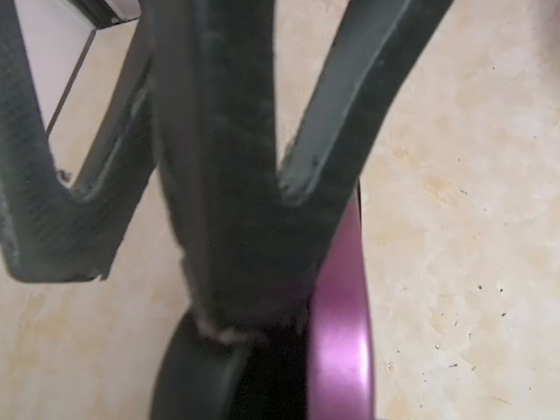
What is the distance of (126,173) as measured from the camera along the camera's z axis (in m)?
0.102

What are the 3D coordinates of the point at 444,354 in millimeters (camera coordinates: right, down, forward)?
(125, 100, 369)

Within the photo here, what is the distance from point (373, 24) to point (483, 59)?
45.7cm

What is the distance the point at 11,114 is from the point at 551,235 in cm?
38.2

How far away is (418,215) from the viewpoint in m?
0.427

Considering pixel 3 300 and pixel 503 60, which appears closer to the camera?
pixel 503 60

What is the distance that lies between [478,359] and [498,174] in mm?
146

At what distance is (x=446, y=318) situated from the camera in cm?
38.0

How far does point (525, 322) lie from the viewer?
0.352 meters

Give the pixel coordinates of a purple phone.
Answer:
(339,406)

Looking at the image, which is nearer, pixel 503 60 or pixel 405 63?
pixel 405 63

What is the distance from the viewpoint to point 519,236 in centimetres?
38.0

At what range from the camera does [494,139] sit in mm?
425

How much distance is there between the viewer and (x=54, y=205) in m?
0.092

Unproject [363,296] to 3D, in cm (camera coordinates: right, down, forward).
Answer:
(1.2, 1.1, 6.8)

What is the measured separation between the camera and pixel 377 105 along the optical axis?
0.223ft
